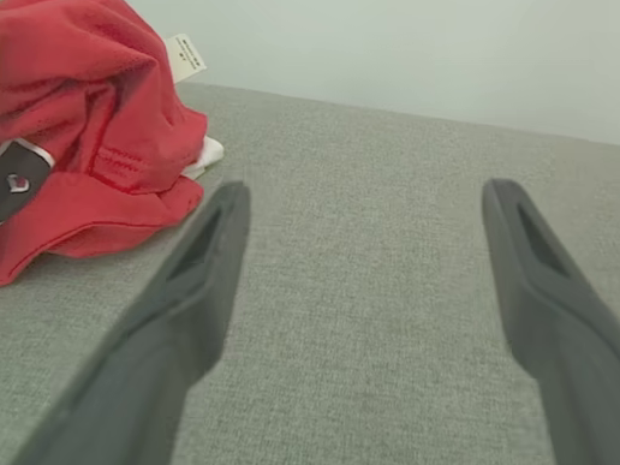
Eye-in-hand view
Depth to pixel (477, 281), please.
280 mm
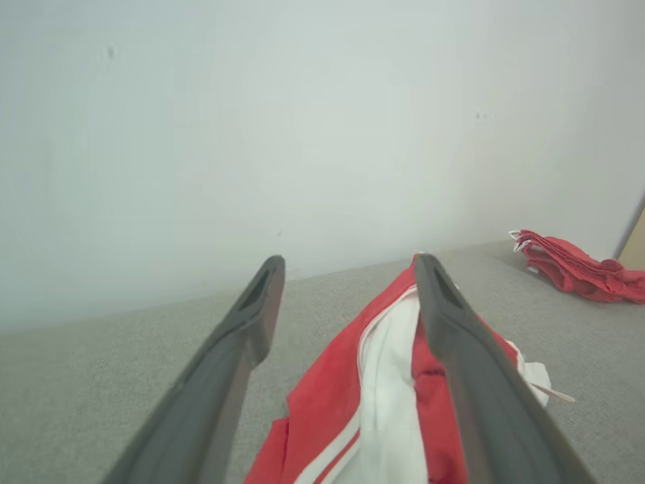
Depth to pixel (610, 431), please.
221 mm
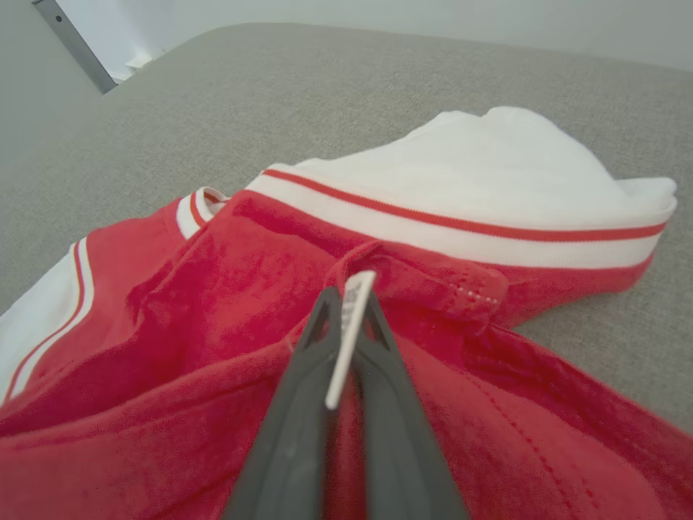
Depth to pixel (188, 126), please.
296 mm
